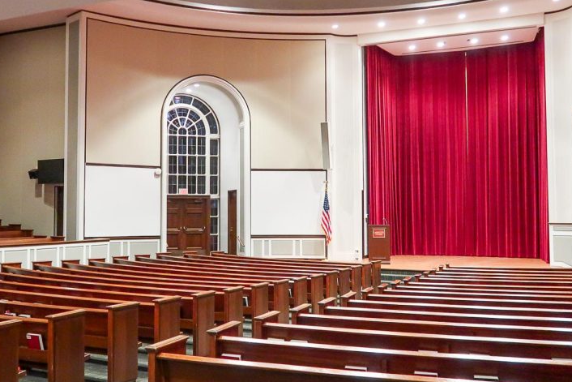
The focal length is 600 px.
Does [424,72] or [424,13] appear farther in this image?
[424,72]

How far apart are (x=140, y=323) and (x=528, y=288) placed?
3.60 metres

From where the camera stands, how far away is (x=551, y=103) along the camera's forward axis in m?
12.6

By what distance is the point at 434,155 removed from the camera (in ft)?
50.0

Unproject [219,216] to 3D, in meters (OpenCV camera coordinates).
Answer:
(-1.60, 0.59, 14.18)

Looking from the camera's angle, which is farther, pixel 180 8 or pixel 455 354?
pixel 180 8

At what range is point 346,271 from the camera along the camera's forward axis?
7.43 m

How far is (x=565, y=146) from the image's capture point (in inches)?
488

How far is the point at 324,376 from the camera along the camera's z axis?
2412mm

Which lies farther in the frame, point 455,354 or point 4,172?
point 4,172

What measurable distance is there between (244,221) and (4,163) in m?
5.49

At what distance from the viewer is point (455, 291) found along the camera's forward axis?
17.8 feet

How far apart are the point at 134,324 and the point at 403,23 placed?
10.8m

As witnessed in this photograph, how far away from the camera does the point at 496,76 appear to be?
14.5m

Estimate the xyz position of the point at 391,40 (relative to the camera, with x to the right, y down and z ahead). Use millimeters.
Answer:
(2365, -3408, 13793)

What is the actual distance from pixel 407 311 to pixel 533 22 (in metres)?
10.6

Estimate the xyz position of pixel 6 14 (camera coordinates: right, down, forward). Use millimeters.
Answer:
(-2545, -1608, 5249)

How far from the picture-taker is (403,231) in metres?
15.3

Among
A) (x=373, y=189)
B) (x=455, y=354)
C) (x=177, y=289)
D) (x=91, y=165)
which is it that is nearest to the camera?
(x=455, y=354)

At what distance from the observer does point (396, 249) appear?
15248mm

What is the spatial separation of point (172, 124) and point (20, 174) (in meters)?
3.51

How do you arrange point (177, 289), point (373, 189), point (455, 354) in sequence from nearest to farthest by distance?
point (455, 354)
point (177, 289)
point (373, 189)

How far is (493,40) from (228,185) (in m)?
6.89
